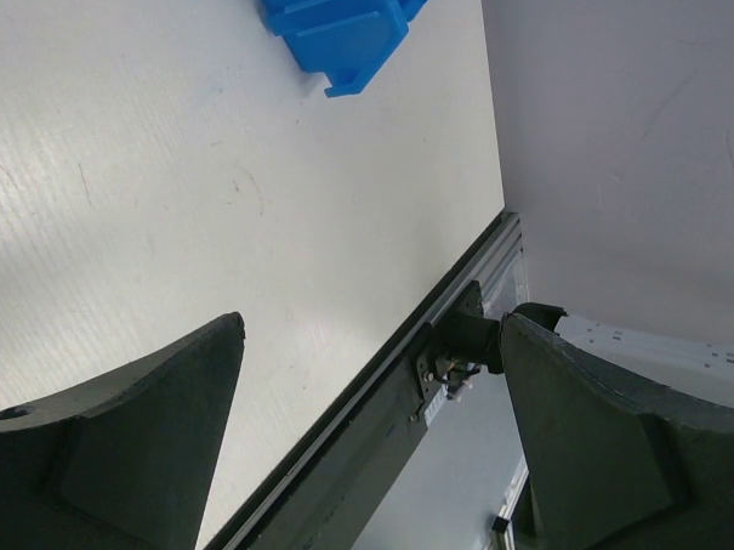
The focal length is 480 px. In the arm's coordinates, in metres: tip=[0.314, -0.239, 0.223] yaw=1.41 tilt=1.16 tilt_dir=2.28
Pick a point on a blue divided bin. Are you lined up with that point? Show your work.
Blue divided bin: at (341, 21)
Spot straight below the gripper: (67, 277)
Offset right in the picture ≈ 0.149 m
Offset up in the picture ≈ 0.167 m
Picture right, in the arm's axes = (cos(yaw), sin(yaw)) = (cos(1.41), sin(1.41)) = (0.160, 0.987)
Picture up, in the arm's axes = (-sin(yaw), cos(yaw)) = (-0.987, 0.160)
Move = offset right * picture right + offset up * picture up = 0.149 * (0.160, 0.987) + 0.167 * (-0.987, 0.160) = (-0.141, 0.174) m
New position = tip + move = (0.314, -0.239) + (-0.141, 0.174) = (0.173, -0.065) m
Distance to move = sqrt((-0.141)^2 + 0.174^2) = 0.224 m
Lined up (within 0.02 m)? 0.224 >= 0.02, so no
